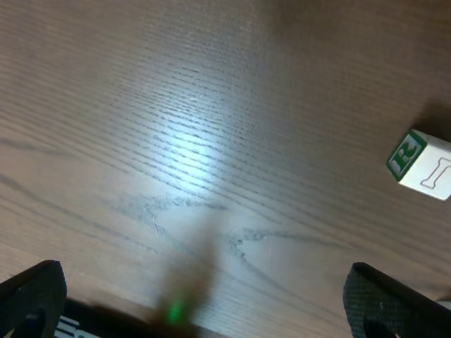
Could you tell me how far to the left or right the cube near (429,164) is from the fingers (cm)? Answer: 13.7cm right.
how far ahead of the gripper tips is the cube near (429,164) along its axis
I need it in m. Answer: 0.093m.
